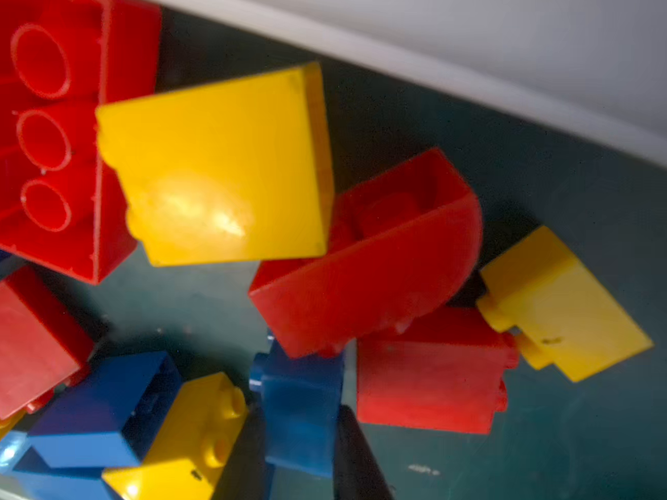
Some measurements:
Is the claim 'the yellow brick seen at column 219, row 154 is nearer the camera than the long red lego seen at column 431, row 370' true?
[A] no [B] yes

[B]

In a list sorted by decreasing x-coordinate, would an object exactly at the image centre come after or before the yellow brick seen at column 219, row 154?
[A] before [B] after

[A]

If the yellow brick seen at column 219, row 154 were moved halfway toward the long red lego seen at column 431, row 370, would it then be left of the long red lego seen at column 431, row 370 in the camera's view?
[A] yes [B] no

[A]

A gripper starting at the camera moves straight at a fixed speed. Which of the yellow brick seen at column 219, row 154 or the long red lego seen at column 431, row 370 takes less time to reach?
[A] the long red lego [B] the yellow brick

[B]

